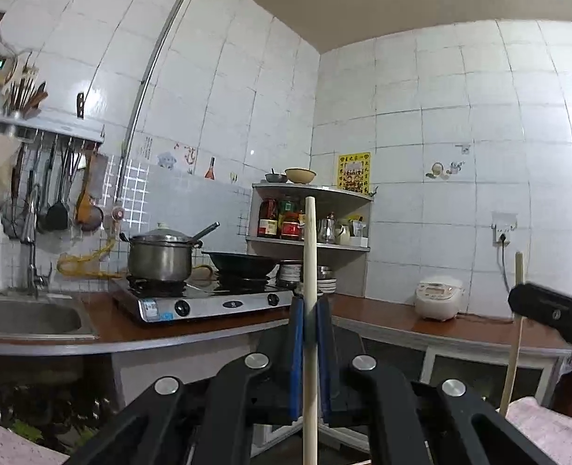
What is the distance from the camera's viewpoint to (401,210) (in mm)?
1662

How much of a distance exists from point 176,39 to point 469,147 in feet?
5.831

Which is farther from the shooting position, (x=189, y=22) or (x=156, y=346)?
(x=189, y=22)

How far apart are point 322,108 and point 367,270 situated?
1.316 meters

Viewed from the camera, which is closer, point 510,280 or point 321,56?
point 510,280

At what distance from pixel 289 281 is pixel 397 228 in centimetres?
74.3

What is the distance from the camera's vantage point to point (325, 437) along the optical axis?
1184mm

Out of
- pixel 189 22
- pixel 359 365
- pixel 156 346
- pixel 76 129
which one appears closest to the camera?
pixel 359 365

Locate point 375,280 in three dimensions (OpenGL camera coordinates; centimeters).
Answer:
(55.8, -29.8, -172.4)

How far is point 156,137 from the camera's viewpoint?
1.253m

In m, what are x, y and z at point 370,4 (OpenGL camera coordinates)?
(0.556, 1.621, -1.504)

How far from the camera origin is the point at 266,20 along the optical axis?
5.613 feet

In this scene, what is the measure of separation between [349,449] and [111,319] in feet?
4.070

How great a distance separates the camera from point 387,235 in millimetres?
1709

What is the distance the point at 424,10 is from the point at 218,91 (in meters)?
1.561

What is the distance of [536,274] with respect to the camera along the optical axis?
1.087 meters

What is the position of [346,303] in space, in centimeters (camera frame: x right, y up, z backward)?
(33.3, -39.9, -156.2)

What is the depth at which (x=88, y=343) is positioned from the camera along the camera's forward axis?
56.0cm

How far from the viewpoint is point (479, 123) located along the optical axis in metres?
1.358

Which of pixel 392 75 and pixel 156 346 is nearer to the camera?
pixel 156 346

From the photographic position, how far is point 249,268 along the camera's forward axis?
48.55 inches

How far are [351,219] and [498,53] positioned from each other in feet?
5.206

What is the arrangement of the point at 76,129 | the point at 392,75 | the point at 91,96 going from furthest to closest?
1. the point at 392,75
2. the point at 91,96
3. the point at 76,129
